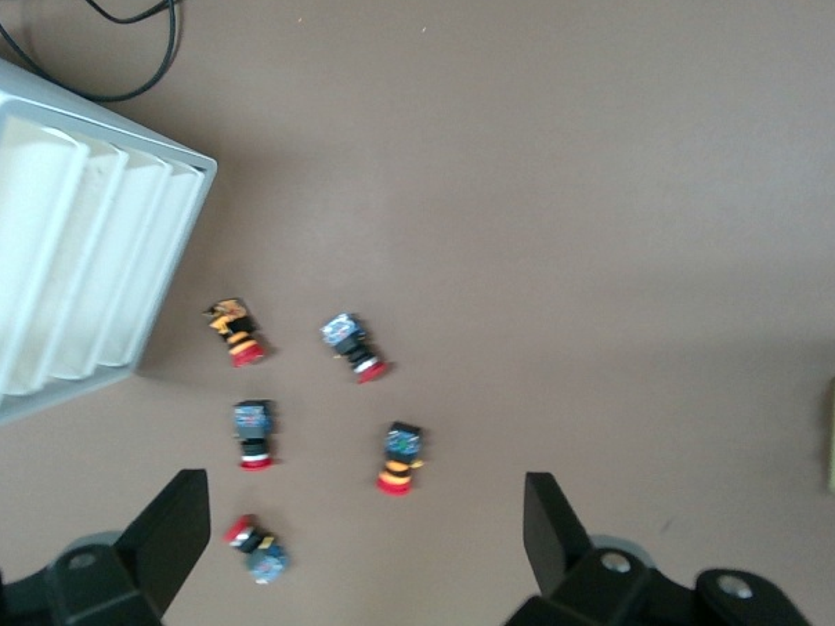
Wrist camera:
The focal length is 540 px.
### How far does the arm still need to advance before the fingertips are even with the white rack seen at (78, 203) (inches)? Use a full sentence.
In the pointing direction, the distance still to close between the jaws and the white rack is 11.4 inches.

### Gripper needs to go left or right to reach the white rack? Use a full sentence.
The white rack is positioned to the gripper's left.

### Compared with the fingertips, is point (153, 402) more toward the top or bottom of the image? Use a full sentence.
Point (153, 402) is closer to the top edge than the fingertips.

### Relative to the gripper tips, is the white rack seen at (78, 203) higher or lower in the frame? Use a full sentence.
In the frame, the white rack seen at (78, 203) appears higher than the gripper tips.

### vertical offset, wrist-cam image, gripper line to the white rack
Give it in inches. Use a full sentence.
The up/down move of the end effector in its own frame that lines it up with the white rack is 4.6 inches up.

